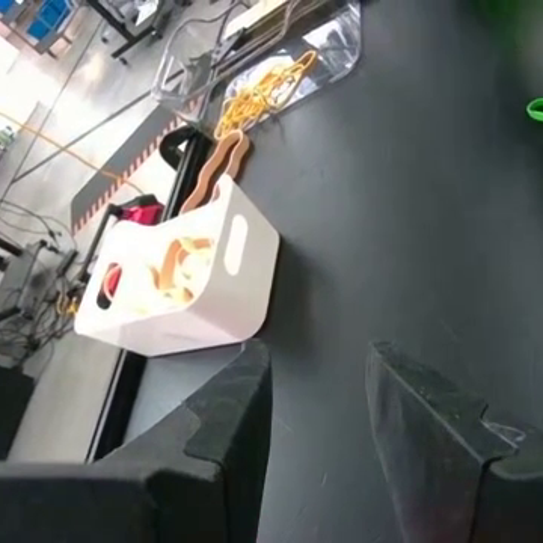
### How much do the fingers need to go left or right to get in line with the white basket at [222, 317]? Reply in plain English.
About 5.6cm to the left.

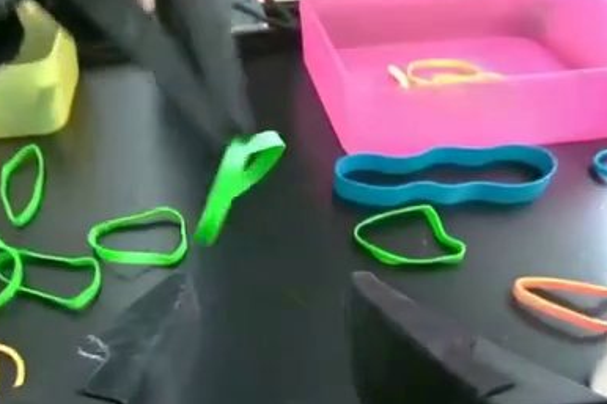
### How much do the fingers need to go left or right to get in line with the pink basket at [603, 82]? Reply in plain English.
About 24.7cm to the right.

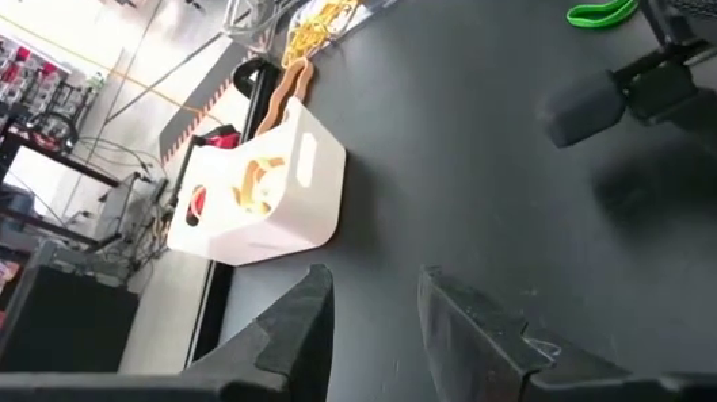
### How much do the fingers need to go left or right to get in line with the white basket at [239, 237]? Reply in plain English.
About 10.8cm to the left.

